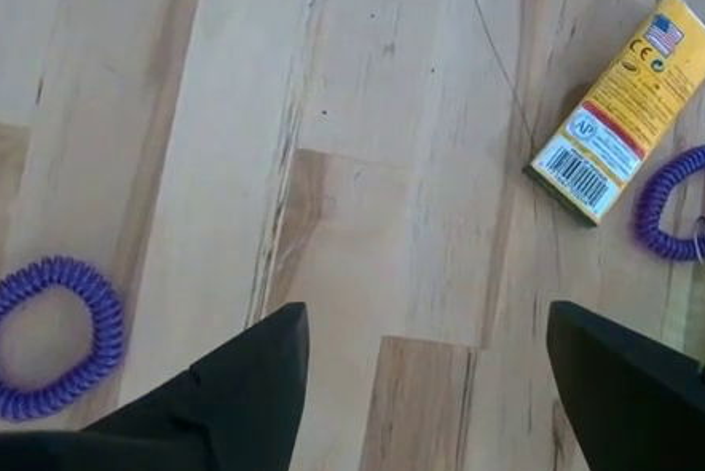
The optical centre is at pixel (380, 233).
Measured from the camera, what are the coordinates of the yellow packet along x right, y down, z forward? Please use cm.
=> 7.5, -2.5, 20.1
